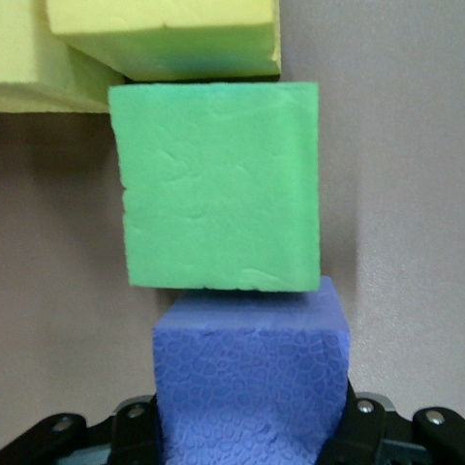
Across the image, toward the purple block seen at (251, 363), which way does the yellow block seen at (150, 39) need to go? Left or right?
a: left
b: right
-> b
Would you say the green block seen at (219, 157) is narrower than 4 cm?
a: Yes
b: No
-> b
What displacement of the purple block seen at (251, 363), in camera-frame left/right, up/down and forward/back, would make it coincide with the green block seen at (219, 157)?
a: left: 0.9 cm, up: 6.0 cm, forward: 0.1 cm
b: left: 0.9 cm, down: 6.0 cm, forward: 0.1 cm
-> a
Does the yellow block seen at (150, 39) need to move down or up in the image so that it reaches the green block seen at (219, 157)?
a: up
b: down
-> b
